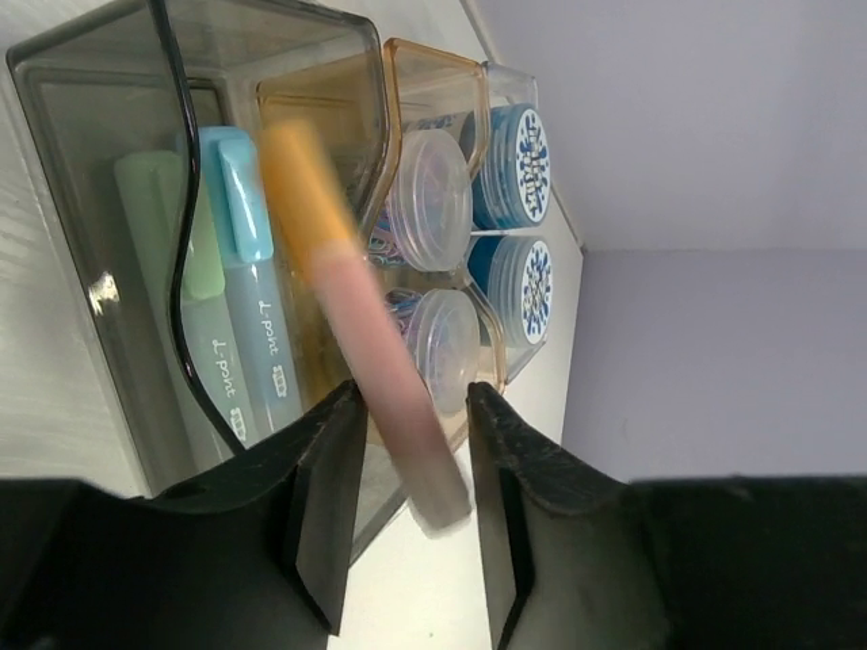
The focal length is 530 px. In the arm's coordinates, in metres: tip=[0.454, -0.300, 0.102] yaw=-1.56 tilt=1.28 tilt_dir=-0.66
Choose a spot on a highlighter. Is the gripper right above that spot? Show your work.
Highlighter: pixel (241, 224)
Spot straight below the gripper: (236, 378)
Offset right in the image ≈ -0.001 m
Offset up in the image ≈ 0.052 m
Image right, in the arm's axes = (cos(yaw), sin(yaw)) = (cos(-1.56), sin(-1.56)) = (0.011, -1.000)
Image up, in the arm's axes = (-sin(yaw), cos(yaw)) = (1.000, 0.011)
Move = offset right · image right + offset up · image up = -0.001 · (0.011, -1.000) + 0.052 · (1.000, 0.011) = (0.052, 0.002) m
New position = tip + move = (0.454, -0.300) + (0.052, 0.002) = (0.506, -0.298) m
Length of the move = √(0.052² + 0.002²) = 0.052 m
Lined up (within 0.02 m)? 0.052 ≥ 0.02, so no
